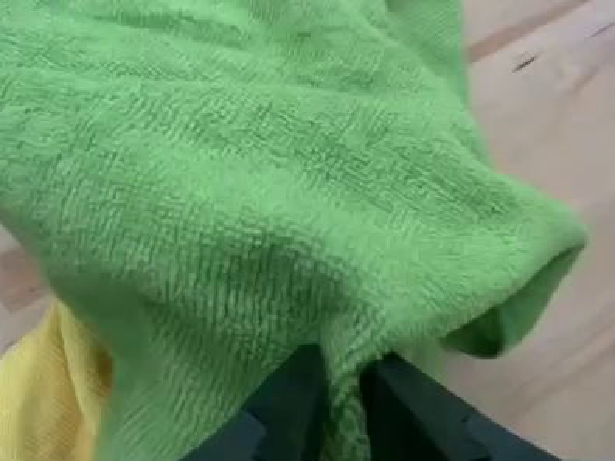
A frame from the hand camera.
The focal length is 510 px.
Tell me the horizontal and vertical moves to align the end effector with the green towel at (337, 332).
=> left by 0.3 centimetres and up by 1.0 centimetres
Tell me the horizontal and vertical moves to align the end effector with the yellow towel at (36, 410).
=> left by 10.7 centimetres and down by 5.0 centimetres
What advance is still needed to bring the fingertips level with the yellow towel at (36, 410)?
=> about 5.8 centimetres
How far does the camera sit from the green towel at (337, 332)?
=> about 10.4 centimetres
